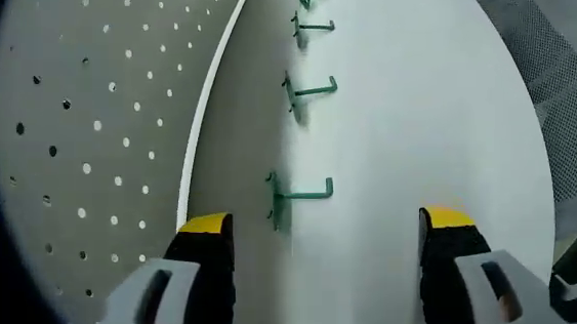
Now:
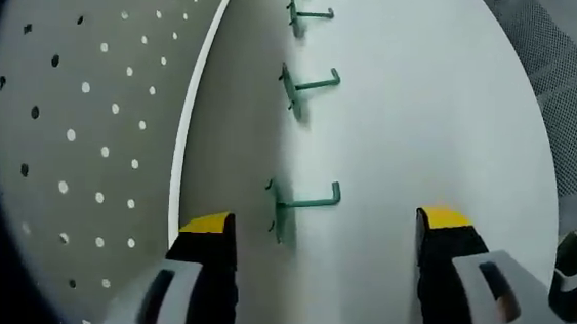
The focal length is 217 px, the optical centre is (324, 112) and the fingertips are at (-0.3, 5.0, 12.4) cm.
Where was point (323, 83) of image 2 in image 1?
[321, 89]
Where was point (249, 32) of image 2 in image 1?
[257, 42]
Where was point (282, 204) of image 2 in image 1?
[280, 195]
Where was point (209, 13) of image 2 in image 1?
[221, 25]
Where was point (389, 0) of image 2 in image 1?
[389, 11]
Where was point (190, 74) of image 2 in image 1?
[203, 80]
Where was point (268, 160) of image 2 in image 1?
[269, 157]
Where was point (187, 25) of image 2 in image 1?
[200, 35]
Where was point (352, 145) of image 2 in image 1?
[346, 144]
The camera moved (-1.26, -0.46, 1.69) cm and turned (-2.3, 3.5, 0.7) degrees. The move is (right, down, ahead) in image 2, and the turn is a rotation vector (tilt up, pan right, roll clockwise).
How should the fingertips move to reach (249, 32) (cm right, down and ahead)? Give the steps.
In image 1: (257, 42)
Lens distortion: small
Corrected for the turn = (257, 42) rotated by (2.3, -3.5, -0.7) degrees = (240, 32)
Parallax in x = 240 - 249 = -9 px, too small to triangulate
Depth by eye ≈ 19.8 cm
Right of the camera ≈ -7.6 cm
Down from the camera ≈ -8.1 cm
Offset = (right, down, depth) - fingertips = (-7.6, -8.1, 19.8) - (-0.3, 5.0, 12.4) = (-7.3, -13.1, 7.4) cm
Between the fingers? no
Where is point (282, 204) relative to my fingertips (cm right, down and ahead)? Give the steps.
In image 1: (280, 195)
Lens distortion: small
Corrected for the turn = (280, 195) rotated by (2.3, -3.5, -0.7) degrees = (268, 187)
Parallax in y = 187 - 204 = -17 px
Pixels from centre = 187 - 112 = 75 px
Depth = (focal length * move down - pixels from centre * move ahead) / parallax = (217 * (-0.46) - 75 * 1.69) / (-17) = (-99.82 - 126.75) / (-17) = -226.57 / (-17) = 13.3 cm
Right of the camera ≈ -2.8 cm
Down from the camera ≈ 6.1 cm
Offset = (right, down, depth) - fingertips = (-2.8, 6.1, 13.3) - (-0.3, 5.0, 12.4) = (-2.5, 1.1, 0.9) cm
Between the fingers? maybe
